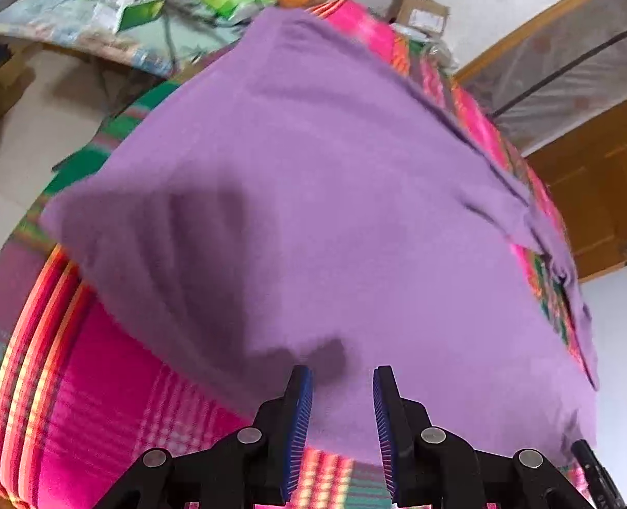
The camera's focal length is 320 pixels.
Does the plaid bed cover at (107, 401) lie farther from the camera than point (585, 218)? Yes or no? No
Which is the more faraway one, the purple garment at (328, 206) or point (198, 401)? The purple garment at (328, 206)
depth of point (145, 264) 0.120 m
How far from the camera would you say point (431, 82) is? 0.444 m
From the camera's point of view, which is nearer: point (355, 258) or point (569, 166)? Point (355, 258)
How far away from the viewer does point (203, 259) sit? 0.134 m
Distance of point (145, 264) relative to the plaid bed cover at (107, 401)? 0.059 m
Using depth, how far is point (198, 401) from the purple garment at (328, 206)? 0.121 m
